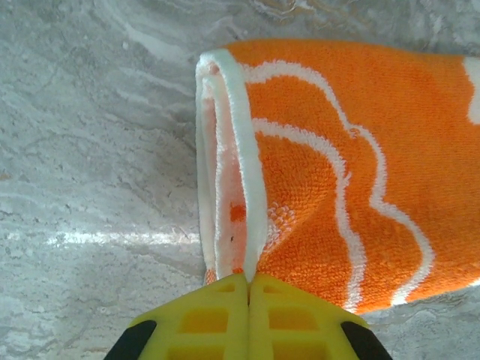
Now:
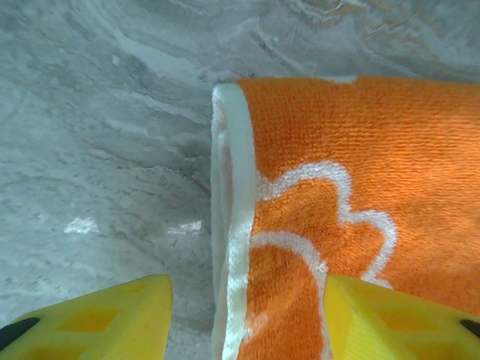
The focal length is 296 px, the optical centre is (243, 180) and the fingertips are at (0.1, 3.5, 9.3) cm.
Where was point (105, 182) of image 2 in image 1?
[115, 140]
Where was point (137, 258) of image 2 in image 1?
[139, 206]
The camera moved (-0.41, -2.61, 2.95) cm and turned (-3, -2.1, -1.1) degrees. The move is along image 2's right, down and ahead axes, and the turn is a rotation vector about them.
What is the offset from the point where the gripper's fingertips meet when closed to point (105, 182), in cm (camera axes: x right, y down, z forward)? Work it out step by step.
In image 1: (115, 140)
Lens distortion: small
Without the rotation = (115, 140) rotated by (3, 2.1, 1.1) degrees = (128, 122)
Disparity in y = 122 - 182 = -60 px
Pixels from centre = 122 - 180 = -58 px
Depth = (focal length * move down - pixels from centre * move ahead) / disparity = (296 * (-2.61) - (-58) * 2.95) / (-60) = (-772.56 - (-171.1)) / (-60) = -601.46 / (-60) = 10.0 cm
Right of the camera = (x - centre x) * depth / focal length = (105 - 243) * 10.0 / 296 = -4.7 cm
Down from the camera = (y - centre y) * depth / focal length = (182 - 180) * 10.0 / 296 = 0.1 cm
Offset = (right, down, depth) - fingertips = (-4.7, 0.1, 10.0) - (0.1, 3.5, 9.3) = (-4.8, -3.4, 0.7) cm
Would the fingertips close on that exact spot? no
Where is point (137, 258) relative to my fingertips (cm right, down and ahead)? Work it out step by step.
In image 1: (139, 206)
Lens distortion: small
Without the rotation = (139, 206) rotated by (3, 2.1, 1.1) degrees = (151, 188)
Disparity in y = 188 - 258 = -70 px
Pixels from centre = 188 - 180 = 8 px
Depth = (focal length * move down - pixels from centre * move ahead) / disparity = (296 * (-2.61) - 8 * 2.95) / (-70) = (-772.56 - 23.6) / (-70) = -796.16 / (-70) = 11.4 cm
Right of the camera = (x - centre x) * depth / focal length = (137 - 243) * 11.4 / 296 = -4.1 cm
Down from the camera = (y - centre y) * depth / focal length = (258 - 180) * 11.4 / 296 = 3.0 cm
Offset = (right, down, depth) - fingertips = (-4.1, 3.0, 11.4) - (0.1, 3.5, 9.3) = (-4.2, -0.5, 2.1) cm
Would the fingertips close on that exact spot? no
